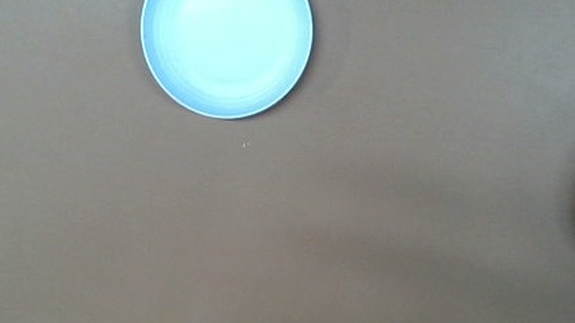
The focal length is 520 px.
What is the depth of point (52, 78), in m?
0.65
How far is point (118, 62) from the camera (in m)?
0.64
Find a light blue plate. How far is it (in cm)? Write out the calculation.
Position in the image: (227, 15)
Endpoints: (141, 29), (311, 29)
Apparent size = 311 − 141 = 170 px
Physical size ≈ 19.8 cm
Depth = focal length × physical size ÷ apparent size = 520 × 19.8 ÷ 170 = 60.6 cm
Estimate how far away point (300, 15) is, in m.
0.59
